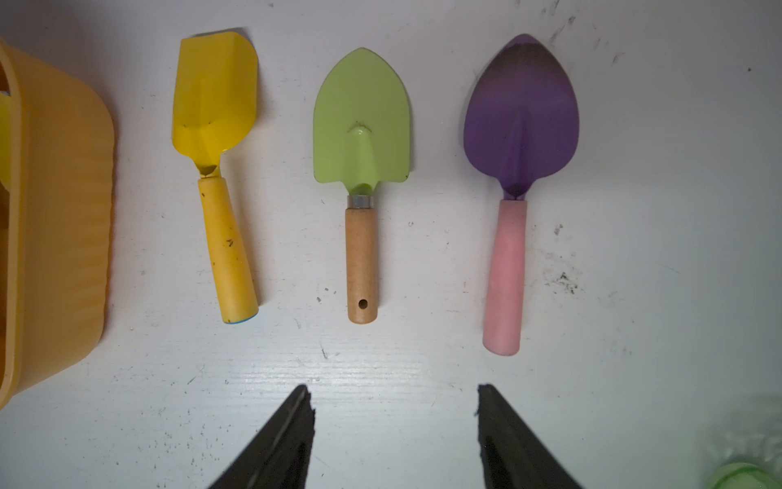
**Could you check if the wooden handle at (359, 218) is to the left or right of the purple shovel in this image?**
Left.

**Which direction on screen, down or up, brings the purple shovel to the wooden handle?**
Down.

**Is the wooden handle too wide for the fingers, given they open to 4.2 cm?**
No.

